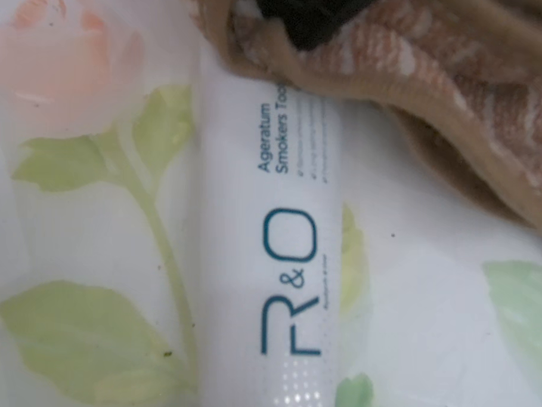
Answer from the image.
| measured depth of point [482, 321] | 10.7 cm |
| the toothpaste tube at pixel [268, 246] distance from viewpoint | 8.9 cm |
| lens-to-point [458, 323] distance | 10.6 cm |
